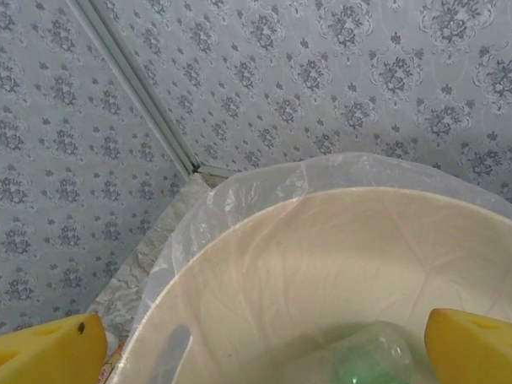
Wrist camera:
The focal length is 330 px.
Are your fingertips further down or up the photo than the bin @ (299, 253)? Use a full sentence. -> The fingertips are further down in the photo.
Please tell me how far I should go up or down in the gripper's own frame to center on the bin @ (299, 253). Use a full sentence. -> The up/down offset of the bin @ (299, 253) from the tool axis, in the end effector's frame, is 0.081 m down.
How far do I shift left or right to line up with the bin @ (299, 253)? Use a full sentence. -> The horizontal offset in the image from the tool tip to the bin is 0.030 m to the right.
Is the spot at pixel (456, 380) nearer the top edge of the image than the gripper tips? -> No.
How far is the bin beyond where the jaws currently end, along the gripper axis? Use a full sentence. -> In the pointing direction, the distance still to close between the jaws and the bin is 0.157 m.
